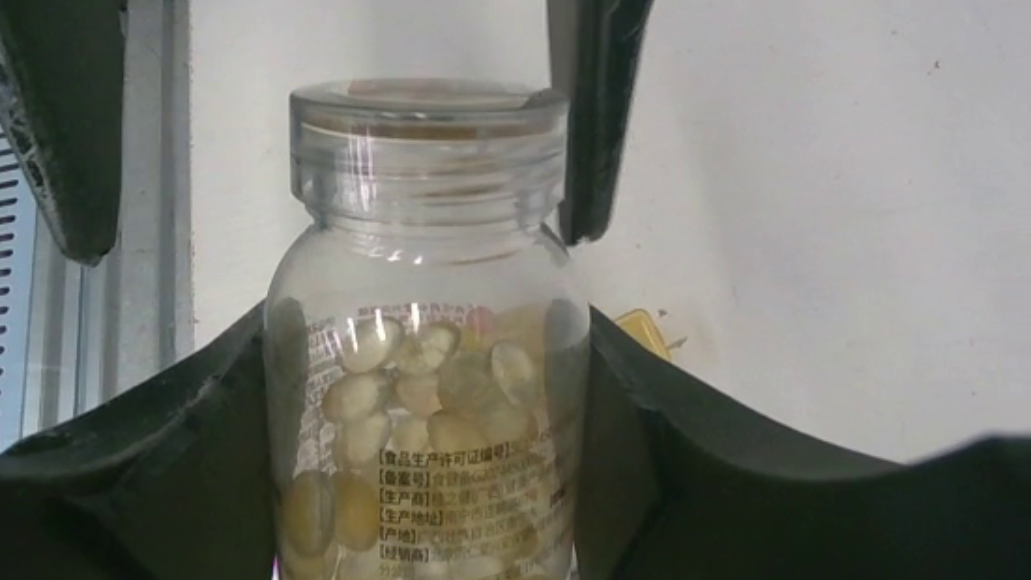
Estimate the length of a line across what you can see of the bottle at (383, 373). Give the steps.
True span ≈ 4.7 cm
Edges: (266, 373), (584, 373)
Span in pixels = 584 - 266 = 318 px
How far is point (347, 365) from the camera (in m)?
0.096
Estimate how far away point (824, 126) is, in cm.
38.0
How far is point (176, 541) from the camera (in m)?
0.076
